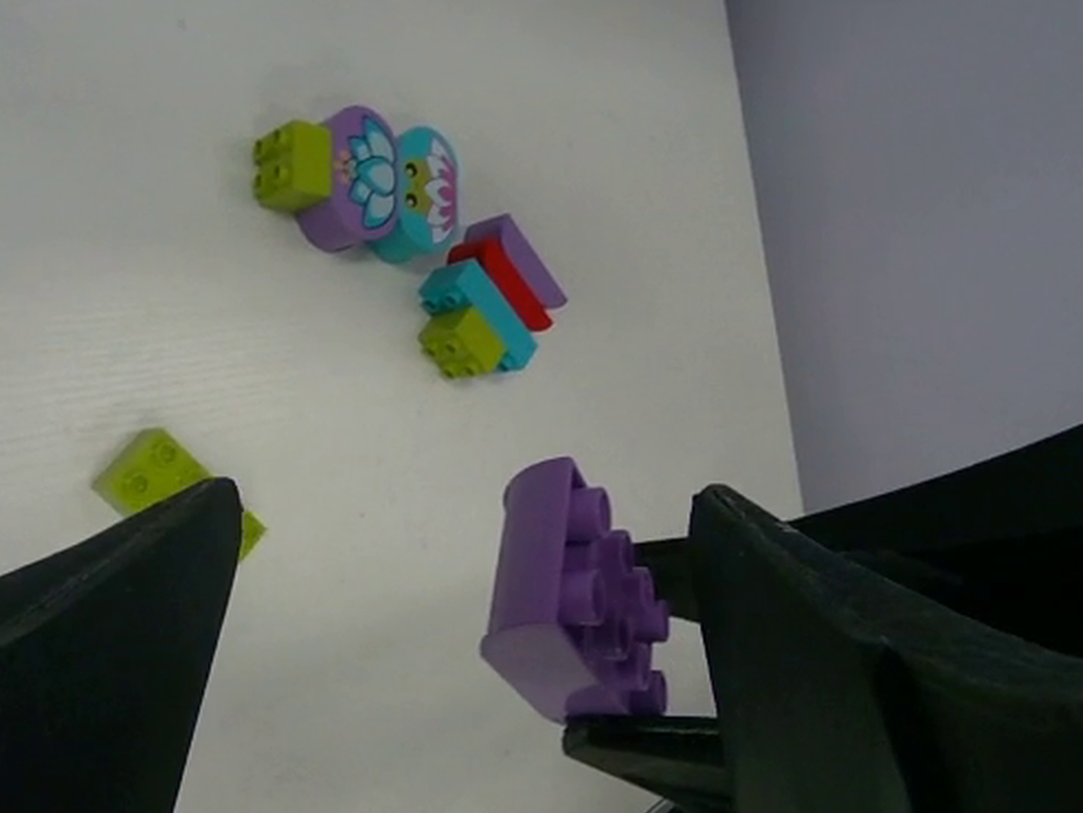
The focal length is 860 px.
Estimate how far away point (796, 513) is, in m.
0.719
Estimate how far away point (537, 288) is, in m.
0.470
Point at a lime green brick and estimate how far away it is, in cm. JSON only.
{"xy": [291, 157], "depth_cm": 37.2}
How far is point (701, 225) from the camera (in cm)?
64.8
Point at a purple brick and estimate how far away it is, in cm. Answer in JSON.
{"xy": [578, 618], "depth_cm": 14.0}
